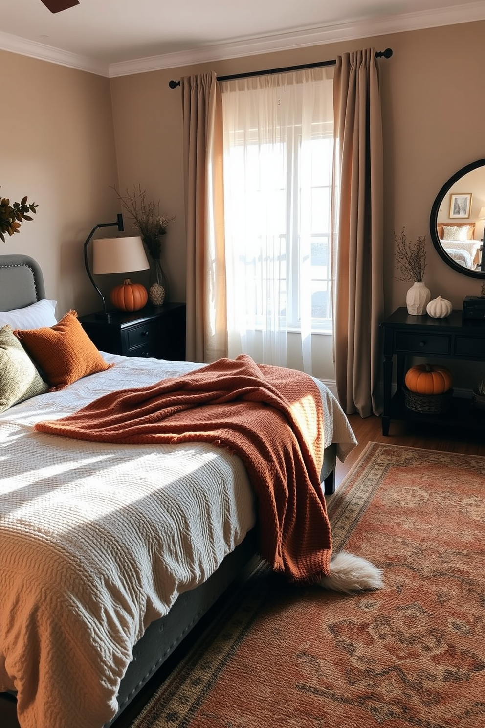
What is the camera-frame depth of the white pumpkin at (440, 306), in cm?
377.5
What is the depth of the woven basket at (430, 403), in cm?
377.7
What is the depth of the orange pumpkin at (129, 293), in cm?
456.6
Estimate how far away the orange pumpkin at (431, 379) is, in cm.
378.3
